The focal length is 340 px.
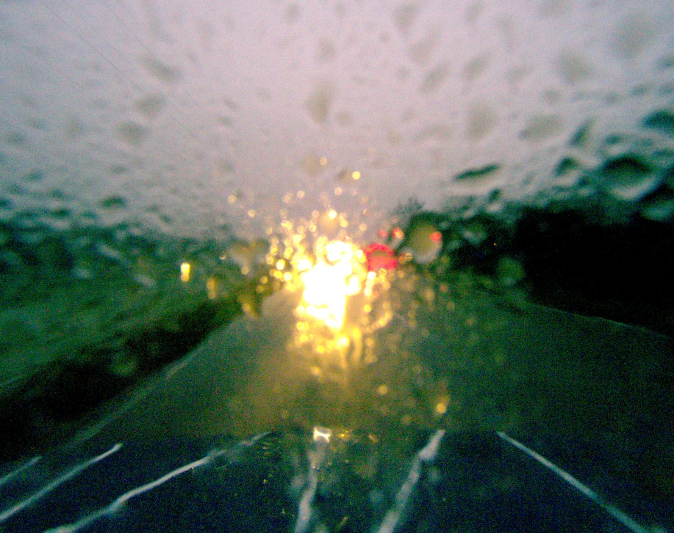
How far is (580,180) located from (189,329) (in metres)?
18.0

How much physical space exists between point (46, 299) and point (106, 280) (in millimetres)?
30833

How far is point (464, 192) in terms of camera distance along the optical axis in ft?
98.7

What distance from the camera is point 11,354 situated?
59.7 feet

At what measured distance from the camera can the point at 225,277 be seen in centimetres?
7660

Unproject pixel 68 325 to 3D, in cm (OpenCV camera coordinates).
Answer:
(-2047, 449, 2572)

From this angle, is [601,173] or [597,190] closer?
[597,190]

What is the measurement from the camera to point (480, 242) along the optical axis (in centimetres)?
2535

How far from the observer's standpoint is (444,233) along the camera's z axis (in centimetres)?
3238

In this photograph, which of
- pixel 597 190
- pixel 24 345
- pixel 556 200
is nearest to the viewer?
pixel 597 190

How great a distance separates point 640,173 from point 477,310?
29.1ft

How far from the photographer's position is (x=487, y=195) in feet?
95.0

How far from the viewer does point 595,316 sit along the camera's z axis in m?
8.33

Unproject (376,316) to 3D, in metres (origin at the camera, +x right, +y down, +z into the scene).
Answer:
(1.02, 1.30, 9.12)

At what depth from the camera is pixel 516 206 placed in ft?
70.1

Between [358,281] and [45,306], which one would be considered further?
[45,306]

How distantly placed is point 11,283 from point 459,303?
8256 cm

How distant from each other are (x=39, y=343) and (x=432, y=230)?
31.7m

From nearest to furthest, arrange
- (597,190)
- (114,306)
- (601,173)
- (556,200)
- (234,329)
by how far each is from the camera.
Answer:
(234,329)
(597,190)
(601,173)
(556,200)
(114,306)

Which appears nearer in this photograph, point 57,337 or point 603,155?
point 603,155

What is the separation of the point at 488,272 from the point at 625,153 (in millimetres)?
10449

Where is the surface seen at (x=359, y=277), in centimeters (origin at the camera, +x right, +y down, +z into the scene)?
(150, 75, 2383)

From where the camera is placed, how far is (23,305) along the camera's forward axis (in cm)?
3721
